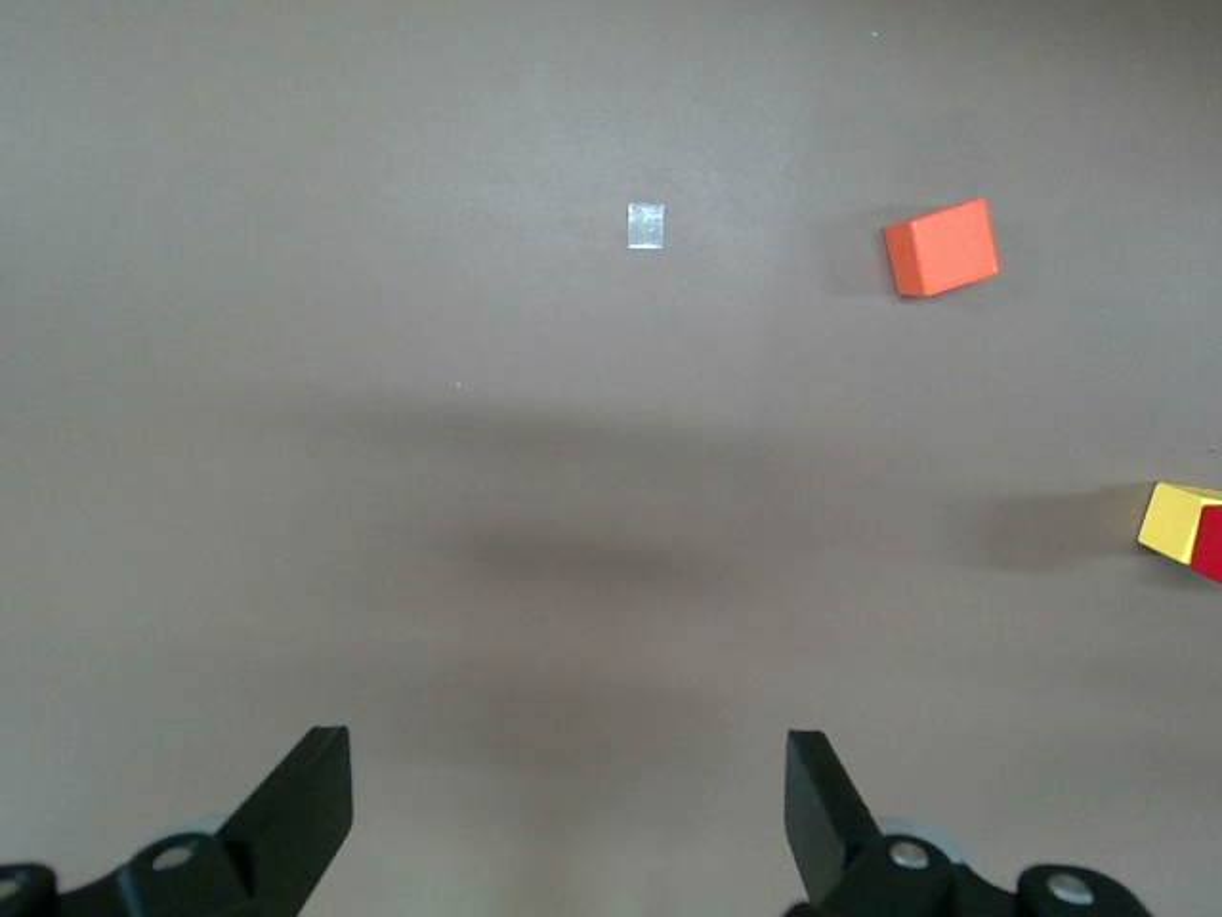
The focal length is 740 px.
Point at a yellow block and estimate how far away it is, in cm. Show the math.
Position in the image: (1173, 514)
Edges: (1167, 555), (1190, 487)
Apparent size = √((1190 - 1167)² + (555 - 487)²) = 72 px
Actual size ≈ 5.2 cm
Distance = focal length · actual size / apparent size = 740 · 5.2 / 72 = 53.4 cm
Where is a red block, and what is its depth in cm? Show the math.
Position in the image: (940, 249)
Edges: (931, 213), (953, 286)
Apparent size = √((953 - 931)² + (286 - 213)²) = 76 px
Actual size ≈ 4.9 cm
Distance = focal length · actual size / apparent size = 740 · 4.9 / 76 = 47.7 cm
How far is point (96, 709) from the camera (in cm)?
59.3
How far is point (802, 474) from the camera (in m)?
0.554
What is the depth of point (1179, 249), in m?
0.520
